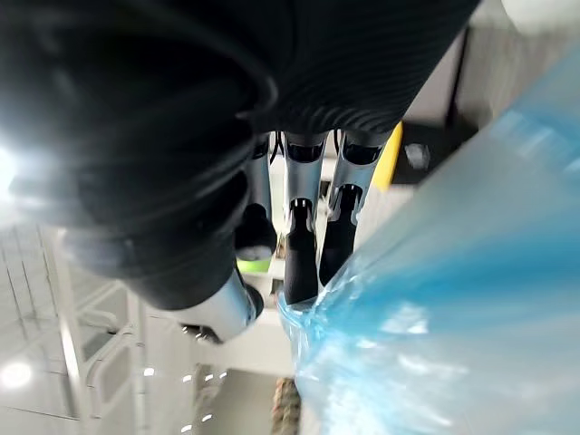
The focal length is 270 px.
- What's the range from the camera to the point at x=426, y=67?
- about 6.2 cm
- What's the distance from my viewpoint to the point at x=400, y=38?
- about 5.1 cm
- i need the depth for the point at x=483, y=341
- about 8.7 cm
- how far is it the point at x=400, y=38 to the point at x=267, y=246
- about 8.8 cm
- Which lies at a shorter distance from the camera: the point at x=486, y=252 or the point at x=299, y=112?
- the point at x=299, y=112
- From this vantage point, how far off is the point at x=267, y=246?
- about 12.2 cm
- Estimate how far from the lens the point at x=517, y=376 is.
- about 8.2 cm
